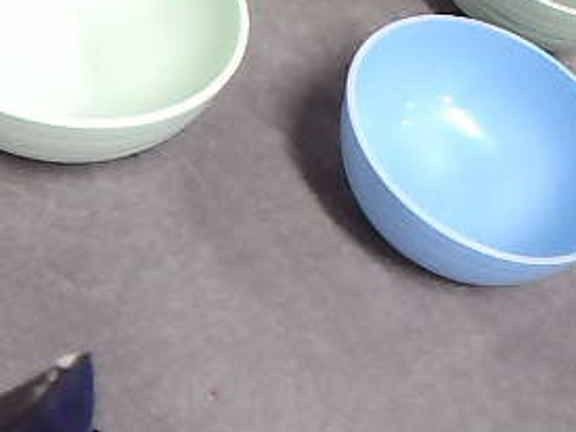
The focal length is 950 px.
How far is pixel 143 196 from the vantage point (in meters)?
0.401

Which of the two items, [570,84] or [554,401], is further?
[570,84]

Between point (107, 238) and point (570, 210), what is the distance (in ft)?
0.665

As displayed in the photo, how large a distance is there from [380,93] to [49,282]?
6.51 inches

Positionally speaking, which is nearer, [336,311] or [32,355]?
[32,355]

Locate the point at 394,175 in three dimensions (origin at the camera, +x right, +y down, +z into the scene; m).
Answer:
(0.049, -0.019, 0.439)

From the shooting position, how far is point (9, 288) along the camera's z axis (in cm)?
36.1

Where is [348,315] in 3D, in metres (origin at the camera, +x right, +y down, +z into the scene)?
(0.025, 0.042, 0.397)

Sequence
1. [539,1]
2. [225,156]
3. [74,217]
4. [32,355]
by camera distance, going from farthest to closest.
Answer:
[539,1], [225,156], [74,217], [32,355]

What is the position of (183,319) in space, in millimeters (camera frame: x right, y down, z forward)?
(-39, 40, 373)

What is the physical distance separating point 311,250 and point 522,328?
0.337ft

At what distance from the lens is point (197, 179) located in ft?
1.359

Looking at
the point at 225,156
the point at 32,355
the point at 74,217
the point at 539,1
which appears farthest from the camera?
the point at 539,1

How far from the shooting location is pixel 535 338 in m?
0.419

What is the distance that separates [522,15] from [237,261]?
0.711ft

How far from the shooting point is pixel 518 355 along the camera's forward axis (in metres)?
0.411

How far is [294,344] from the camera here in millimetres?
381

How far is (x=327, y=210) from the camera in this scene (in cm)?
42.5

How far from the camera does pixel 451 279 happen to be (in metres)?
0.424

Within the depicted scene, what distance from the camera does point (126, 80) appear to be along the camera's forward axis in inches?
16.61

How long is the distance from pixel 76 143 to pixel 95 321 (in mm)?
65

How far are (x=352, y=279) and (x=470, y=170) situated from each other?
92 millimetres

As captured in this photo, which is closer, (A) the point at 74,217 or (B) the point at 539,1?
(A) the point at 74,217
